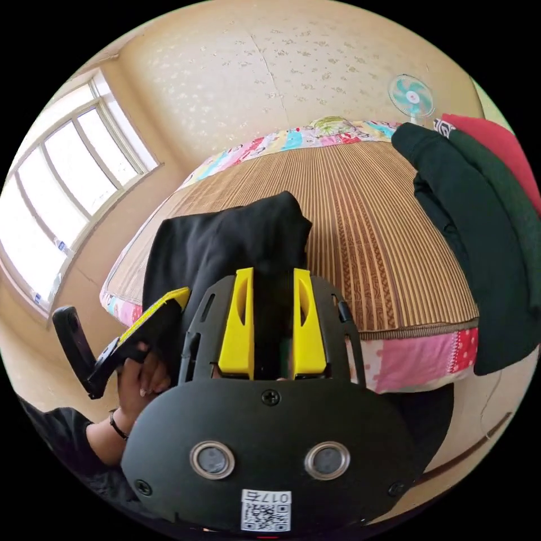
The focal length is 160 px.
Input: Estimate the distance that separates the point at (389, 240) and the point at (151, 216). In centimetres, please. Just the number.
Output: 132.7
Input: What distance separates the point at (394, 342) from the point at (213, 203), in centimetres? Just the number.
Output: 65.7
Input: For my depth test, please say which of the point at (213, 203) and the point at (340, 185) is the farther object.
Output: point at (213, 203)
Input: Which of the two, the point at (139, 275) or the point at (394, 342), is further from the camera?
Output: point at (139, 275)
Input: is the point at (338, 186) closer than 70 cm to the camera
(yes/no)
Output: Yes
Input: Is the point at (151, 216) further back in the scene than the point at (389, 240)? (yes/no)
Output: Yes
